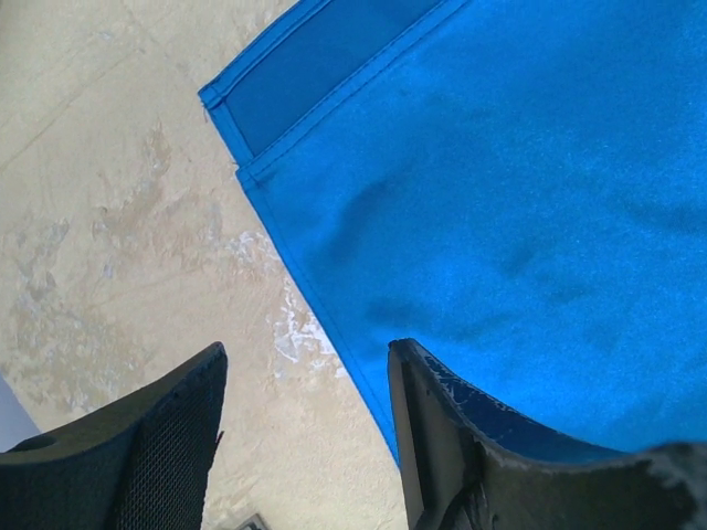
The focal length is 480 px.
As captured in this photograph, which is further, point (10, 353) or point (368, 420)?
point (10, 353)

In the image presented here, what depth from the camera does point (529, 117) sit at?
0.551ft

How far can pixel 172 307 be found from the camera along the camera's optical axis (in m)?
0.242

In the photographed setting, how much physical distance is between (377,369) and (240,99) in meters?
0.133

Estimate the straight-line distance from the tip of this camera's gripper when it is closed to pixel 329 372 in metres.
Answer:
0.079

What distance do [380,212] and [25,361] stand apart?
0.249m

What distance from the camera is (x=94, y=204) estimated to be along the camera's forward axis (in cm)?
24.0

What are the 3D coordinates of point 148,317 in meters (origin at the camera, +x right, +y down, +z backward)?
(-0.109, 0.028, -0.248)

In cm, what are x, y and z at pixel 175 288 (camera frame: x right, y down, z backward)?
(-9.1, 1.2, -23.9)

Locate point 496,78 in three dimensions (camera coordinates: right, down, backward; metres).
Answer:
(0.050, -0.066, -0.169)

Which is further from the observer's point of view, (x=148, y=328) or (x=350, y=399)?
(x=148, y=328)

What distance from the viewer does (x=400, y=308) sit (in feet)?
0.670

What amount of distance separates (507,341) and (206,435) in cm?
12.6

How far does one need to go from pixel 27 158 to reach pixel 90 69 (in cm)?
6.6

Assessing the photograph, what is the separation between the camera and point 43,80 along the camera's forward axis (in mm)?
230

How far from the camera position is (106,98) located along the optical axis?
0.222 meters

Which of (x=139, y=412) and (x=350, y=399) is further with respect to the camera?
(x=350, y=399)

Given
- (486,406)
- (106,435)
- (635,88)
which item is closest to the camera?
(106,435)

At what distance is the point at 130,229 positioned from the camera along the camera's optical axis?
0.237 m

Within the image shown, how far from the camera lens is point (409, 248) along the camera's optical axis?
0.196 metres

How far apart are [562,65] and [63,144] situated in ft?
0.757

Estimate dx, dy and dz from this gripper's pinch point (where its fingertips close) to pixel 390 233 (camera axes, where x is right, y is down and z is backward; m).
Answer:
(0.027, -0.039, -0.050)

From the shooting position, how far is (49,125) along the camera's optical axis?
0.236 metres

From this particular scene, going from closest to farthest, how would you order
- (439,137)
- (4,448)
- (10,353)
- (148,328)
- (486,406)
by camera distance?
(486,406) → (439,137) → (148,328) → (10,353) → (4,448)

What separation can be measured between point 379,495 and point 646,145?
190mm

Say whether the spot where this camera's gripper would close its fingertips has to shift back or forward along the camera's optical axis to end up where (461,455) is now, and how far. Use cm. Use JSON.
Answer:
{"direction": "back", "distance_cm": 6.8}

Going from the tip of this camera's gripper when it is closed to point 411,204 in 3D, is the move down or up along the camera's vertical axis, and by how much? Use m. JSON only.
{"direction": "up", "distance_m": 0.051}
